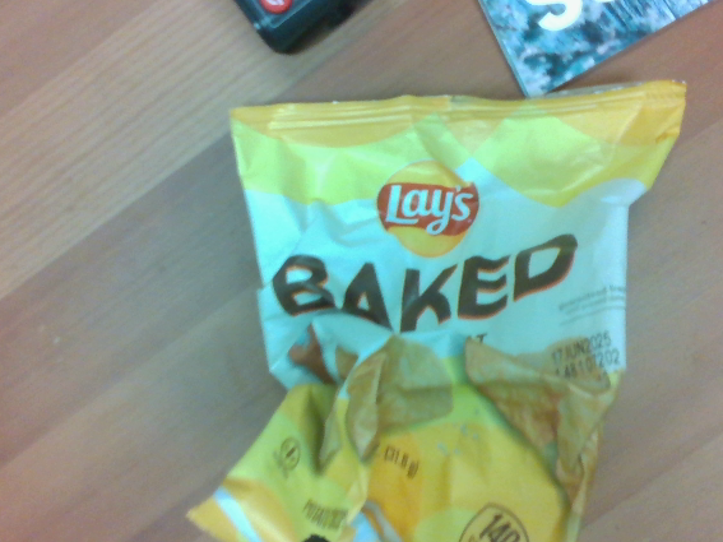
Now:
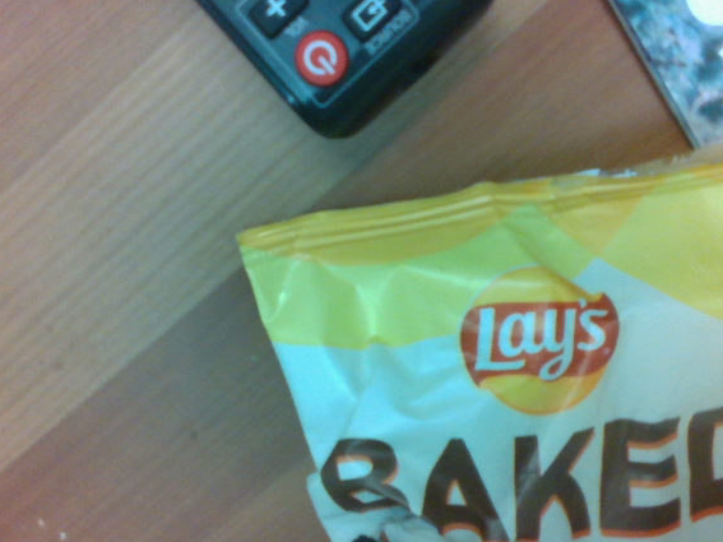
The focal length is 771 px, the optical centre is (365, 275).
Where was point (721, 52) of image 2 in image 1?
[539, 23]
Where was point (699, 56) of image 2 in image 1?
[525, 24]
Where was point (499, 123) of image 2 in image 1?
[394, 61]
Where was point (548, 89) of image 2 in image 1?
[429, 41]
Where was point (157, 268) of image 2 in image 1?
[149, 141]
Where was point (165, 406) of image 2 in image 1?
[144, 245]
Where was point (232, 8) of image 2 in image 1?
out of view
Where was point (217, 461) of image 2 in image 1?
[178, 291]
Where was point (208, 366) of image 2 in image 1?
[178, 218]
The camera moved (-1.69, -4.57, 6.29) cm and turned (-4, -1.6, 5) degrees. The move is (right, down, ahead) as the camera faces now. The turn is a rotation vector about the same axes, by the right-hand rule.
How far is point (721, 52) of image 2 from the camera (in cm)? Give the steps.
Same point in image 1: (539, 23)
Lens distortion: small
With the camera's turn undone = (539, 23) rotated by (4, 1.6, -5) degrees = (541, -56)
Shift in x = 541 − 721 = -180 px
Pixels from centre = 541 − 365 = 176 px
Depth = (focal length × move right − pixels from centre × move ahead) / shift = (771 × (-1.69) − 176 × 6.29) / (-180) = (-1302.99 − 1107.04) / (-180) = -2410.03 / (-180) = 13.4 cm
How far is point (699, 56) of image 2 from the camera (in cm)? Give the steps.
Same point in image 1: (525, 24)
Lens distortion: small
With the camera's turn undone = (525, 24) rotated by (4, 1.6, -5) degrees = (526, -53)
Shift in x = 526 − 699 = -173 px
Pixels from centre = 526 − 365 = 161 px
Depth = (focal length × move right − pixels from centre × move ahead) / shift = (771 × (-1.69) − 161 × 6.29) / (-173) = (-1302.99 − 1012.69) / (-173) = -2315.68 / (-173) = 13.4 cm
